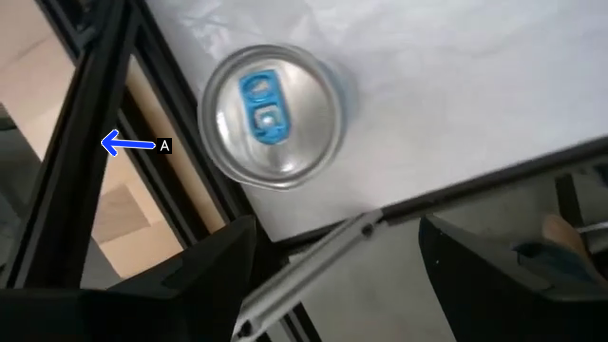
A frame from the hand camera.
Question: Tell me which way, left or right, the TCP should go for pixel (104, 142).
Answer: Left.

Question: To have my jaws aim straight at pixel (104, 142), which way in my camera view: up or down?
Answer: Up.

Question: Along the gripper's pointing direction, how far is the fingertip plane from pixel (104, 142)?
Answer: Approximately 78 millimetres.

